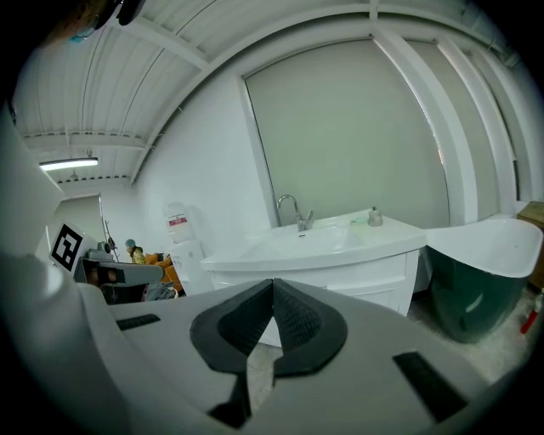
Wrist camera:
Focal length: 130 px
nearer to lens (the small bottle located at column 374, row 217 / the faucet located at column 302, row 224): The small bottle
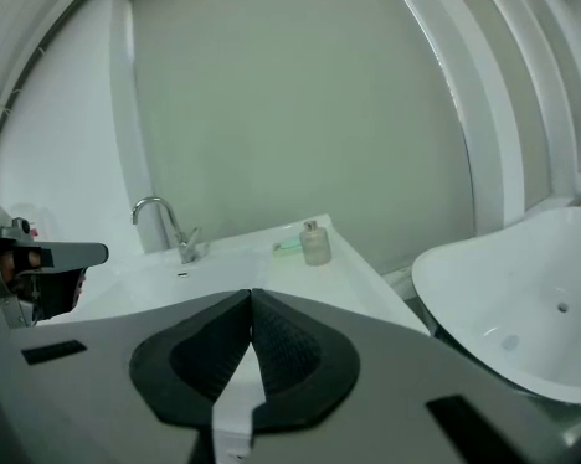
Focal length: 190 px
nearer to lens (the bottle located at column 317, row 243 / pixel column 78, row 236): The bottle located at column 317, row 243
